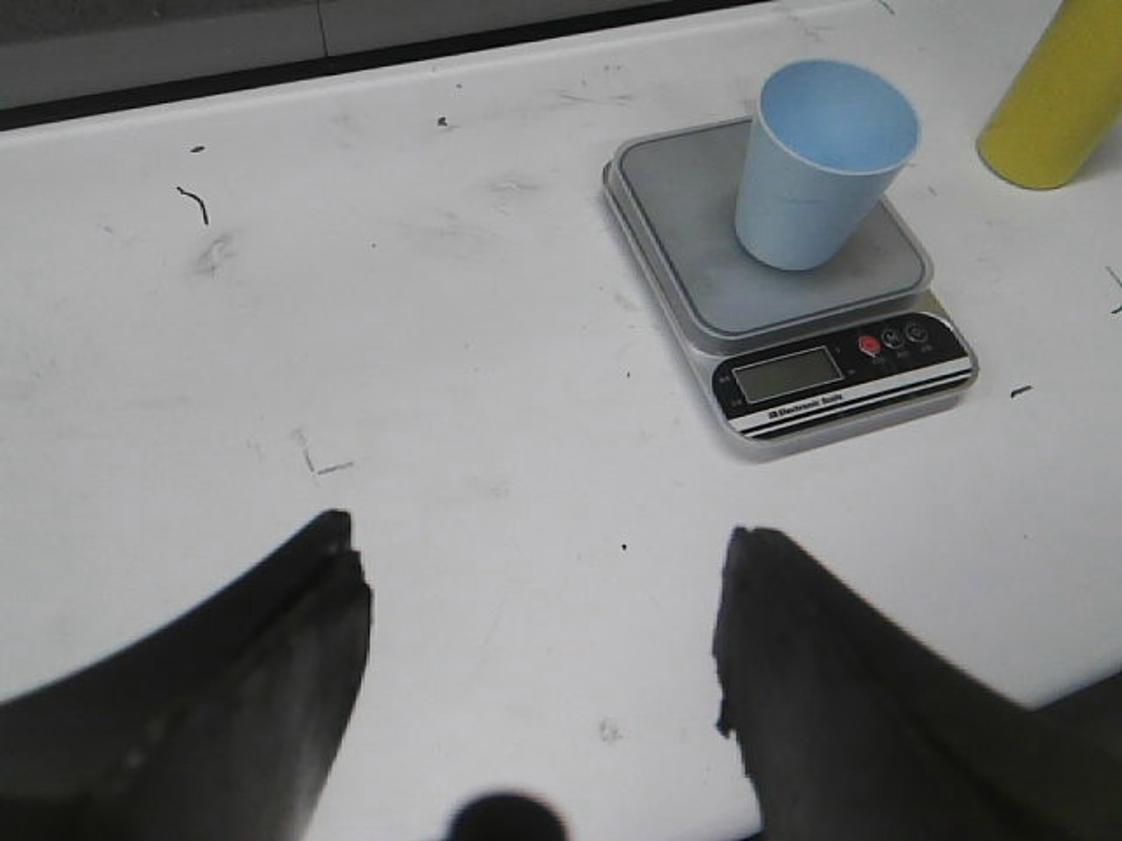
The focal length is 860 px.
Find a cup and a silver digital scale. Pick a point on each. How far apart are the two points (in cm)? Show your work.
Cup: at (835, 132), depth ≈ 43.4 cm
Silver digital scale: at (844, 349), depth ≈ 44.7 cm
Offset in the image plane ≈ 10.9 cm
Depth offset = 44.7 - 43.4 = 1.3 cm
Distance = √(offset in the image plane² + depth offset²) = √(10.9² + 1.3²) = 11.0 cm
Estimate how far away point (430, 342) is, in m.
0.455
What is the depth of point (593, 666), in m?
0.372
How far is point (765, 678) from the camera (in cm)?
10.4
